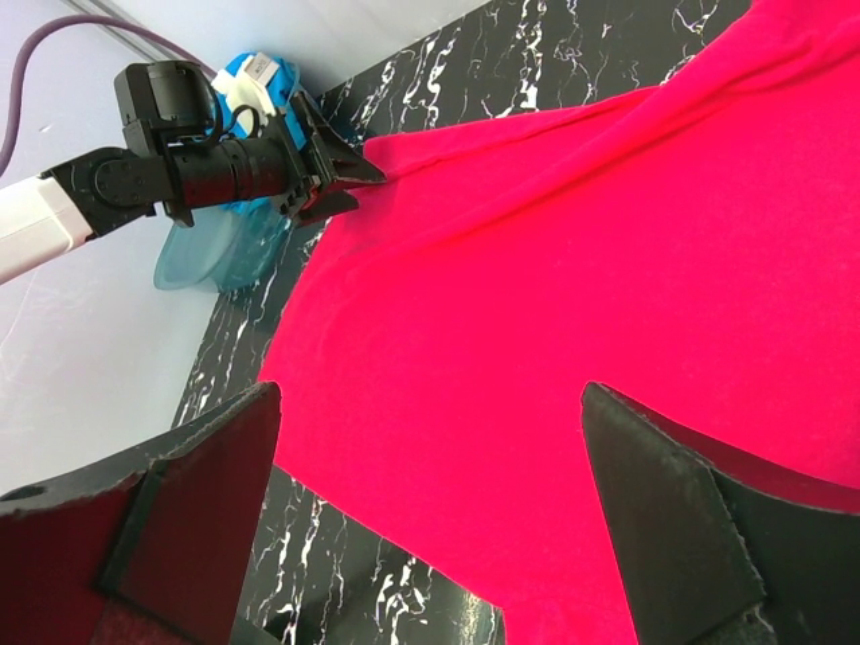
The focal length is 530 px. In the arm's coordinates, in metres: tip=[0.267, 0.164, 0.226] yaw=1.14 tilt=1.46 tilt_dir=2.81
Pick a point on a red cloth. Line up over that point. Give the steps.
Red cloth: at (652, 242)
Spot straight below the gripper: (681, 515)
Error right in the picture ~ 0.026 m (measured in the arm's xy plane; from this camera angle, the point appears left of the landing spot)
Error up in the picture ~ 0.174 m
Picture right, in the arm's axes = (cos(yaw), sin(yaw)) = (cos(1.14), sin(1.14)) = (0.418, 0.909)
Picture up, in the arm's axes = (-sin(yaw), cos(yaw)) = (-0.909, 0.418)
Move = error right * picture right + error up * picture up = 0.026 * (0.418, 0.909) + 0.174 * (-0.909, 0.418) = (-0.147, 0.096) m
Goal = tip + move = (0.267, 0.164) + (-0.147, 0.096) = (0.120, 0.260) m
Distance to move = sqrt((-0.147)**2 + 0.096**2) = 0.176 m
Lined up already (within 0.02 m)? 0.176 >= 0.02, so no
